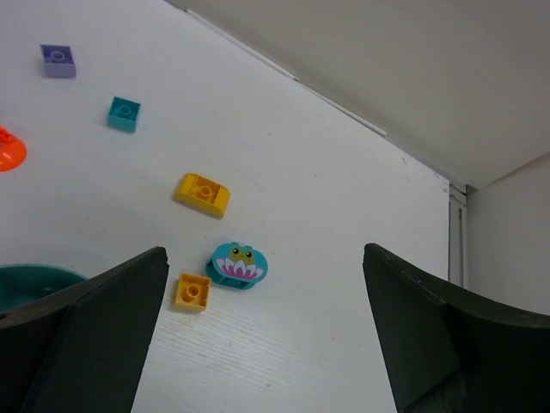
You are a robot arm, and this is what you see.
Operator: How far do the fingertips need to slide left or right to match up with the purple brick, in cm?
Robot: left by 26 cm
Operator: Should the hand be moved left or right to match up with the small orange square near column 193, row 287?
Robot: left
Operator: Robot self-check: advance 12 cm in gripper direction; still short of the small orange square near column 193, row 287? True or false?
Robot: false
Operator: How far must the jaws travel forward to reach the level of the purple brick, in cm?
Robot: 32 cm
